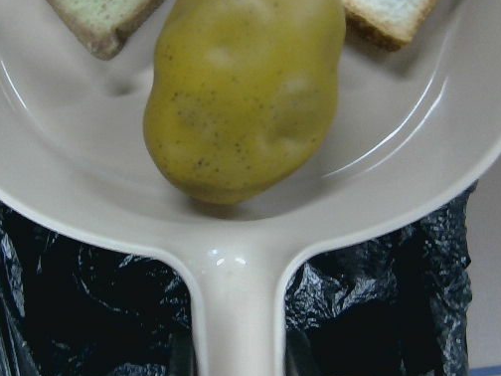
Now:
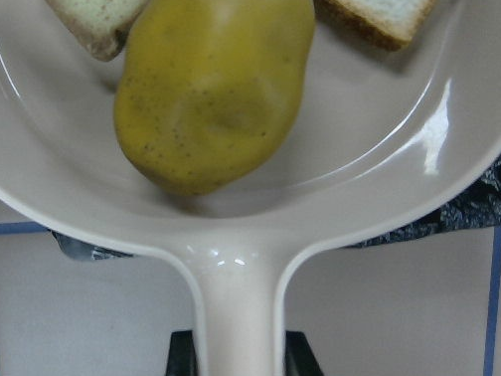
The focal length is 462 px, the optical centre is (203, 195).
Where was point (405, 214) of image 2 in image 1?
moved
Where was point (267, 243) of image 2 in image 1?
moved
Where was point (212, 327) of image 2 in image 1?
moved
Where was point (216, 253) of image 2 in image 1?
moved
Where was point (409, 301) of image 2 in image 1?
out of view
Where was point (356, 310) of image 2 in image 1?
out of view
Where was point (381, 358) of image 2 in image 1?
out of view
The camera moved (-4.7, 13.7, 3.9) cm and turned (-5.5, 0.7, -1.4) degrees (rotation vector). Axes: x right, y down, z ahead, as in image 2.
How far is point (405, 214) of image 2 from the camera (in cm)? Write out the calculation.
Match in image 1: it moved, so can't triangulate
Depth by eye ~ 16.4 cm
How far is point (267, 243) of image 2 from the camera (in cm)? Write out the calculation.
Match in image 1: it moved, so can't triangulate
Depth by eye ~ 16.5 cm
